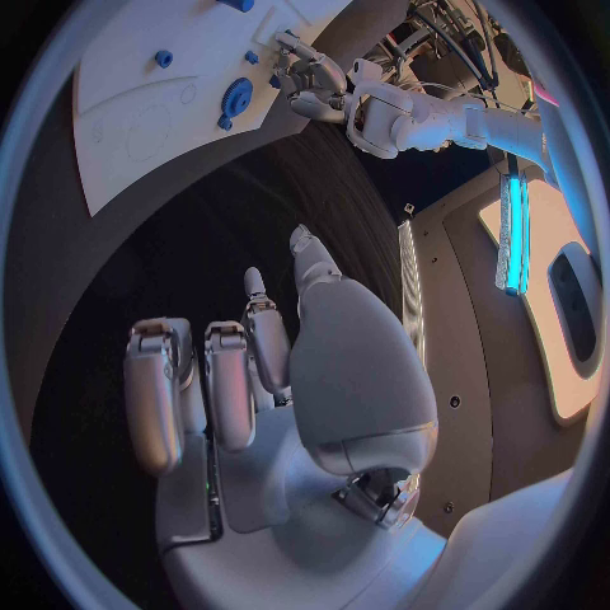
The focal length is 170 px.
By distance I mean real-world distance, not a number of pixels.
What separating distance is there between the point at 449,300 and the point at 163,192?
200.4 cm

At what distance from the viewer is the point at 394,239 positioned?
227.9cm

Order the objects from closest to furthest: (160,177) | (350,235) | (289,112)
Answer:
1. (160,177)
2. (289,112)
3. (350,235)

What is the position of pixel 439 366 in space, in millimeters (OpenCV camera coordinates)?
(1144, 407, 1104)

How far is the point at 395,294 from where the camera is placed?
68.52 inches

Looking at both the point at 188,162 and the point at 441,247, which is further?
the point at 441,247

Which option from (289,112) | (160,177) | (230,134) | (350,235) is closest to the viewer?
(160,177)

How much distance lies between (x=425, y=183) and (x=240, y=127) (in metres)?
3.080

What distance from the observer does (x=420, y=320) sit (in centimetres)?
147.7

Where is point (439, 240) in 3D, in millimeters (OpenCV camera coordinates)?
(1808, -670, 1740)

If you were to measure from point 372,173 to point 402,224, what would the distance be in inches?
34.79

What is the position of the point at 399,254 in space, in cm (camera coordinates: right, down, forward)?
(147.4, -59.7, 225.0)

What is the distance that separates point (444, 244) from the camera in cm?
164.7

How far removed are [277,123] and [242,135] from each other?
0.170 meters

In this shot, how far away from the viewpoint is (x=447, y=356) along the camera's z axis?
1078 millimetres

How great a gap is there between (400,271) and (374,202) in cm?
84.1

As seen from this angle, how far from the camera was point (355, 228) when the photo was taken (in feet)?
4.777

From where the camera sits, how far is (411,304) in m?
1.666

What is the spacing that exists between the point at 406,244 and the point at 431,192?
0.940 metres

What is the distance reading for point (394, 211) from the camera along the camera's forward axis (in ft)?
8.304

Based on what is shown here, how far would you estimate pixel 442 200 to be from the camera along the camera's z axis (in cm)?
200.7

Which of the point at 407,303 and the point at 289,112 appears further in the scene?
the point at 407,303

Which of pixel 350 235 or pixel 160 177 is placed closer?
pixel 160 177
